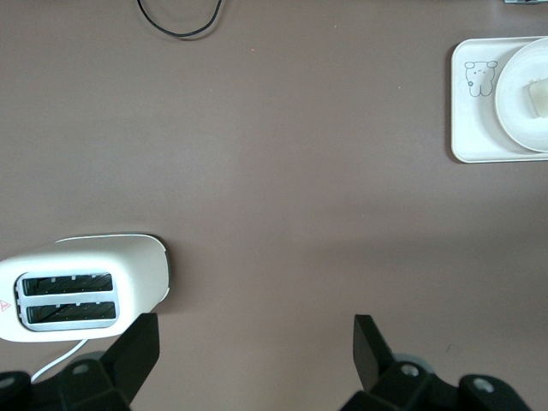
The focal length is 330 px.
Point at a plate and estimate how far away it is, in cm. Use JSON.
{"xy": [526, 68], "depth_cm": 59.8}
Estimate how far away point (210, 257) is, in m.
0.630
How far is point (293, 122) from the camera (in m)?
0.611
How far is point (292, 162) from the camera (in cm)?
61.7
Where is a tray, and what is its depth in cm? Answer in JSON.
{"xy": [480, 140], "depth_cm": 61.2}
